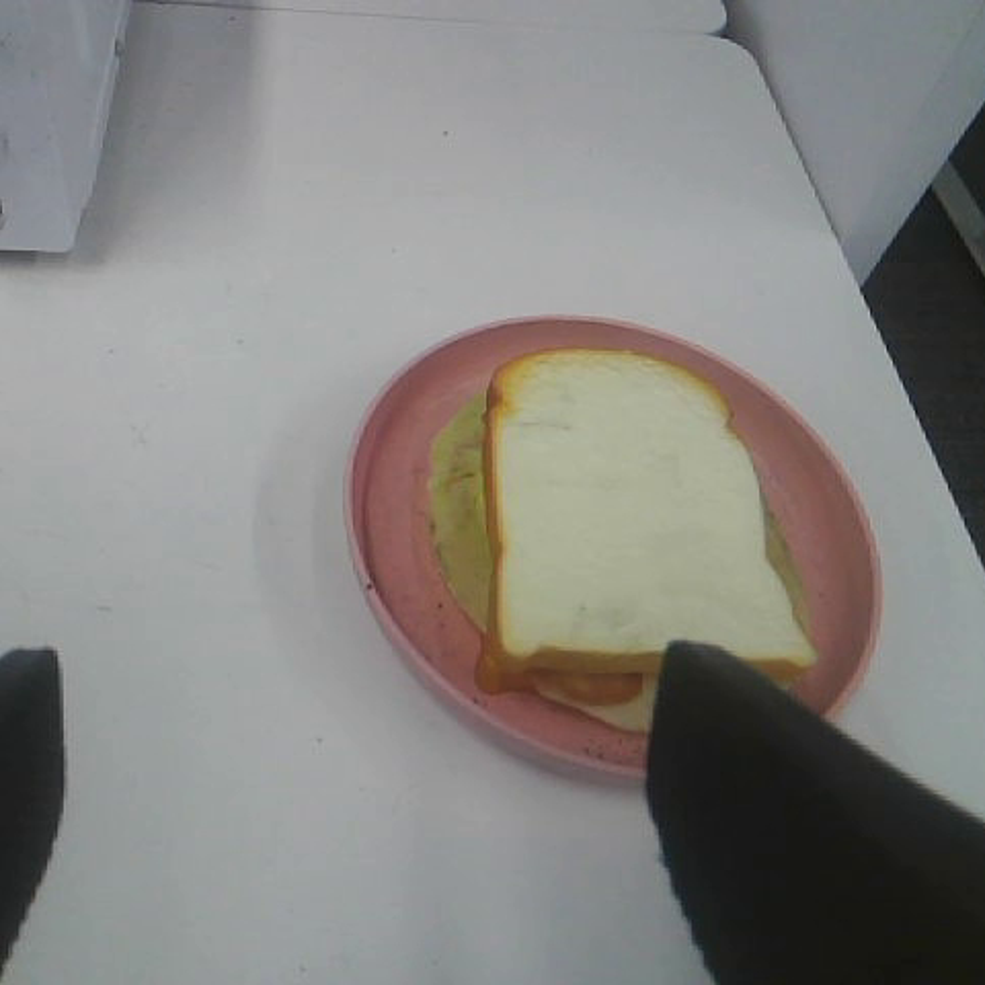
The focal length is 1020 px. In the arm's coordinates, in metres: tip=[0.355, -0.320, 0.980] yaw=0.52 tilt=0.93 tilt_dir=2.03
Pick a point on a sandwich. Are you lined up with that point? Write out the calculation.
Sandwich: at (616, 516)
Spot straight below the gripper: (279, 968)
Gap right in the image ≈ 0.118 m
Gap up in the image ≈ 0.143 m
Image right, in the arm's axes = (cos(yaw), sin(yaw)) = (cos(0.52), sin(0.52)) = (0.868, 0.497)
Image up, in the arm's axes = (-sin(yaw), cos(yaw)) = (-0.497, 0.868)
Move = gap right × image right + gap up × image up = 0.118 × (0.868, 0.497) + 0.143 × (-0.497, 0.868) = (0.031, 0.183) m
Target = tip + move = (0.355, -0.320) + (0.031, 0.183) = (0.386, -0.137) m
Distance to move = √(0.031² + 0.183²) = 0.186 m
Lined up (within 0.02 m)? 0.186 ≥ 0.02, so no
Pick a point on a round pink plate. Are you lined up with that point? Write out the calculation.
Round pink plate: at (390, 516)
Spot straight below the gripper: (279, 968)
Gap right in the image ≈ 0.041 m
Gap up in the image ≈ 0.163 m
Image right, in the arm's axes = (cos(yaw), sin(yaw)) = (cos(0.52), sin(0.52)) = (0.868, 0.497)
Image up, in the arm's axes = (-sin(yaw), cos(yaw)) = (-0.497, 0.868)
Move = gap right × image right + gap up × image up = 0.041 × (0.868, 0.497) + 0.163 × (-0.497, 0.868) = (-0.045, 0.162) m
Target = tip + move = (0.355, -0.320) + (-0.045, 0.162) = (0.310, -0.158) m
Distance to move = √((-0.045)² + 0.162²) = 0.168 m
Lined up (within 0.02 m)? 0.168 ≥ 0.02, so no
